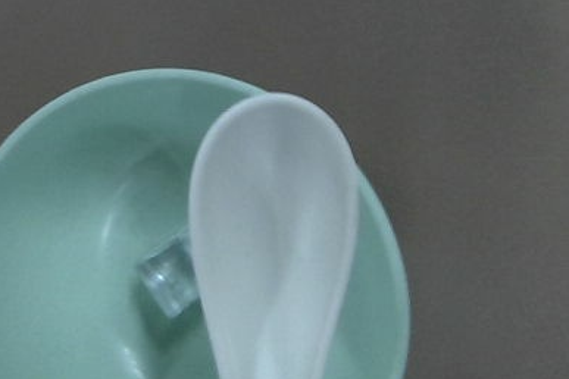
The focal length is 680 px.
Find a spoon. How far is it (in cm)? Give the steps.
Position in the image: (274, 177)
Opposite edges: (194, 269), (349, 269)
Size in the image = 349 - 194 = 155 px
Physical size ≈ 3.9 cm
Distance = focal length × physical size / size in the image = 680 × 3.9 / 155 = 17.1 cm
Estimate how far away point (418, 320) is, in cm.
23.6
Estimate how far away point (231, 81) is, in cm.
19.0
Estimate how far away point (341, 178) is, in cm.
18.0
